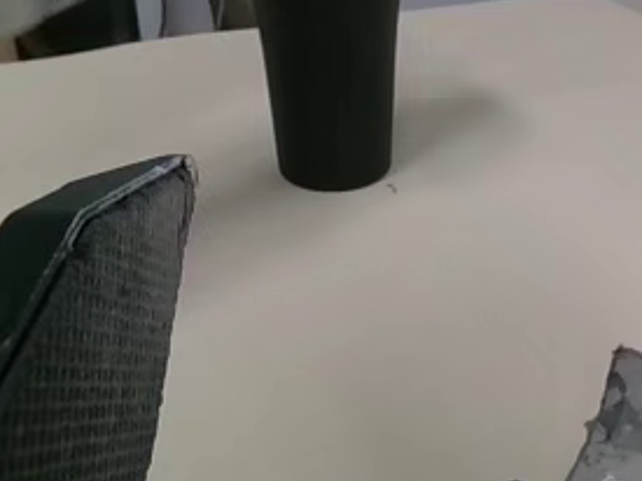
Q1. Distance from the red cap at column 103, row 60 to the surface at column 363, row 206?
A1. I don't see a red cap.

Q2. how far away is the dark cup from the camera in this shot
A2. 42.2 centimeters.

